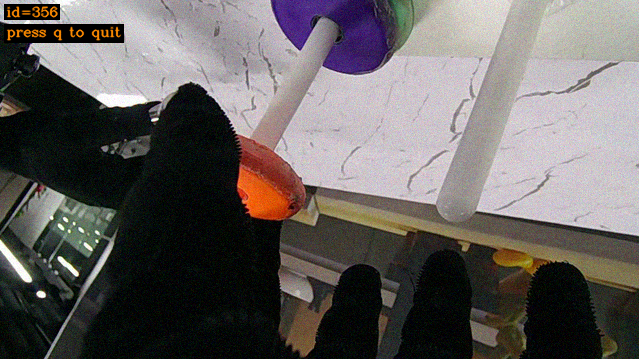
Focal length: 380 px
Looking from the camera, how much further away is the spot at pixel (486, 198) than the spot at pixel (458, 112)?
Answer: It's 10.2 cm farther away.
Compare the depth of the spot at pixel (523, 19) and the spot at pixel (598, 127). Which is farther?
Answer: The spot at pixel (598, 127) is further away.
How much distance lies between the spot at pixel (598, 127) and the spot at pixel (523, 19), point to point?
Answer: Close to 15.0 cm.
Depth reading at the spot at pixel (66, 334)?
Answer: Roughly 115.6 cm from the viewpoint.
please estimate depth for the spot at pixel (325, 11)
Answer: I'd estimate 14.6 cm.
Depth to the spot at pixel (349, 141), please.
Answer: About 39.9 cm.
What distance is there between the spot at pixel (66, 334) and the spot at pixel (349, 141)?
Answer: Close to 119.6 cm.
